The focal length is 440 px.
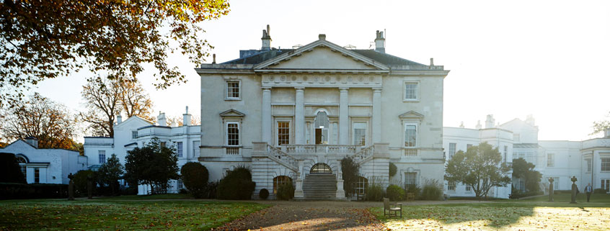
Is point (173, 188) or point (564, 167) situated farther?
point (564, 167)

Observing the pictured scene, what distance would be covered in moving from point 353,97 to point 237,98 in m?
9.04

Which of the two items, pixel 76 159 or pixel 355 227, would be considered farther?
pixel 76 159

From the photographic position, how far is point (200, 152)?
34.3 meters

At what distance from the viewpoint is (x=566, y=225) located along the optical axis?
15.2 m

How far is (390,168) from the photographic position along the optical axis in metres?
32.8

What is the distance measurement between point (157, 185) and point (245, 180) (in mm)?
12269

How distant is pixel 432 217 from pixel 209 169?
2044cm

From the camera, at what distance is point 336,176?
30.0 metres

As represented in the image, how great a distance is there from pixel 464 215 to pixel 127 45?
15.0m

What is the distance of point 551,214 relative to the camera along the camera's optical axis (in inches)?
749

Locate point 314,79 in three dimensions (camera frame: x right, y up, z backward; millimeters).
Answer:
(693, 2770, -34000)

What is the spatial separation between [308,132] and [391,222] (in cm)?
1893

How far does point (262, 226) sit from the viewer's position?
1502cm

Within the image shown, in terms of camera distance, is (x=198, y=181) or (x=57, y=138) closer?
(x=198, y=181)

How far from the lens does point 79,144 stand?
218 ft

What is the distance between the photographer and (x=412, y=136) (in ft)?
114

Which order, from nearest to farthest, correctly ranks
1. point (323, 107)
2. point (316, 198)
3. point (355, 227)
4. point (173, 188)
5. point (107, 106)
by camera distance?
1. point (355, 227)
2. point (316, 198)
3. point (323, 107)
4. point (173, 188)
5. point (107, 106)

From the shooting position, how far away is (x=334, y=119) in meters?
34.4

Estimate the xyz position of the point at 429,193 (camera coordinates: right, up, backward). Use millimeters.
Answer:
(8794, -5506, -31281)

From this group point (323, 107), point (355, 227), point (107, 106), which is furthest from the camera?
point (107, 106)

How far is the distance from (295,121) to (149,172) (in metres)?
11.5

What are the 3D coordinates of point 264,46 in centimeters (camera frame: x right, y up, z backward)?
(-378, 643, -4109)
